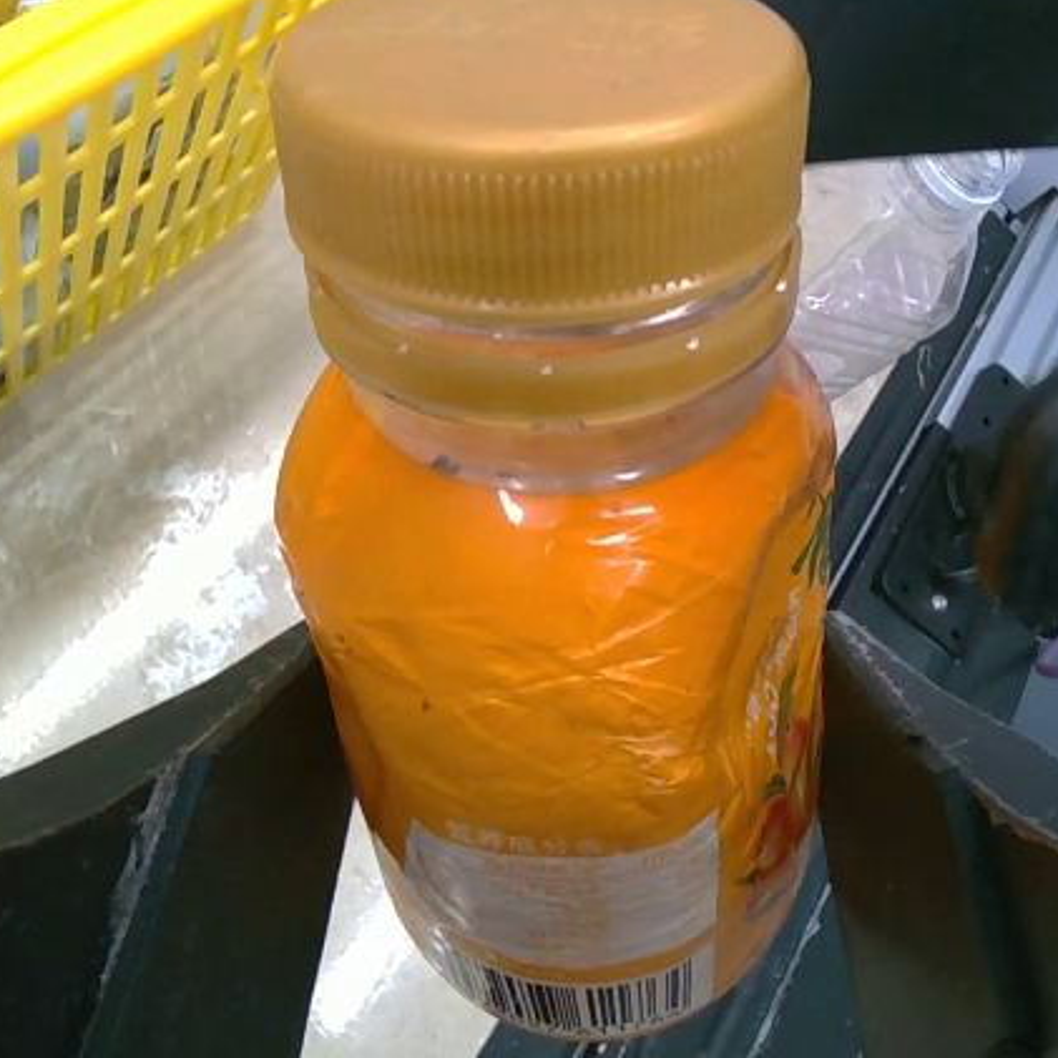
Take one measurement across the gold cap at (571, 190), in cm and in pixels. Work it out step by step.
Physical span ≈ 3.5 cm
Edges: (285, 190), (797, 190)
Span in the image = 797 − 285 = 512 px
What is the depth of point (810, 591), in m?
0.098
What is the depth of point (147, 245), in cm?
35.3
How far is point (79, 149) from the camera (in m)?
0.254
